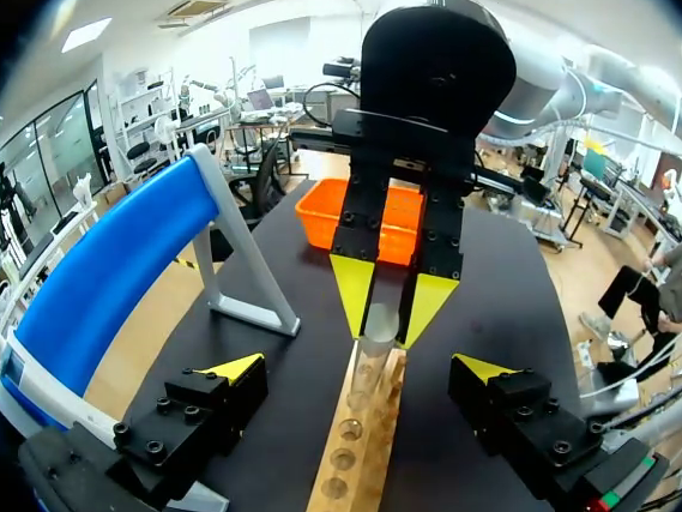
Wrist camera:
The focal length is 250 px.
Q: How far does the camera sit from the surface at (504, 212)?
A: 192.3 cm
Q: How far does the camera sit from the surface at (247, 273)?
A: 45.6 cm
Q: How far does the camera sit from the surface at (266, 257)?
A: 49.0 cm
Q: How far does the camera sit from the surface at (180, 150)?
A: 248.3 cm
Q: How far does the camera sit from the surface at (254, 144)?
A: 248.8 cm
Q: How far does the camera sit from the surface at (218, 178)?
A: 22.2 cm
